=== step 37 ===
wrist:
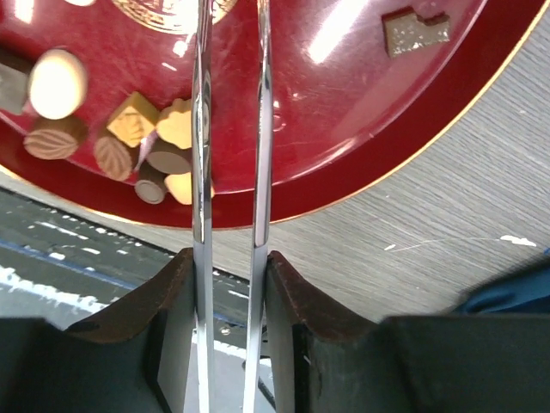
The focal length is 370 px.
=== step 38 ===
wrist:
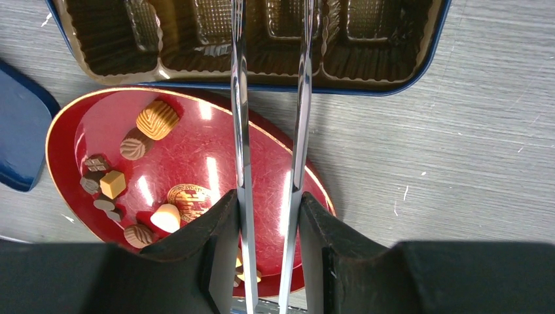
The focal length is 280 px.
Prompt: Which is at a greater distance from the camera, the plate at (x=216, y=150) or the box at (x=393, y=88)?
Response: The plate

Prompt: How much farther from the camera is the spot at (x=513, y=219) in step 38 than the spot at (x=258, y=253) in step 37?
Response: 0.110 m

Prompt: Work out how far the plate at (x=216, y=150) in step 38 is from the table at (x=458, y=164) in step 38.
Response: 0.197 m

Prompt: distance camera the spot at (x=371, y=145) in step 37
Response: 0.220 m

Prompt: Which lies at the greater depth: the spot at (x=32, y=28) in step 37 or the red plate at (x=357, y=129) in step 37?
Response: The red plate at (x=357, y=129) in step 37

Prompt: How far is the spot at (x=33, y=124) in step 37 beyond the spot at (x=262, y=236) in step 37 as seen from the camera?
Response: 0.076 m

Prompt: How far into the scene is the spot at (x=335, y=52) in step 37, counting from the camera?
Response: 0.188 m

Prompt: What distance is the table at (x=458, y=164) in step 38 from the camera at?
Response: 0.215 m

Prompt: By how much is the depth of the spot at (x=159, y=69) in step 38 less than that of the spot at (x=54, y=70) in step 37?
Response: 0.026 m

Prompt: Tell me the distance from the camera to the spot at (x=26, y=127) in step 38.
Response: 0.287 m

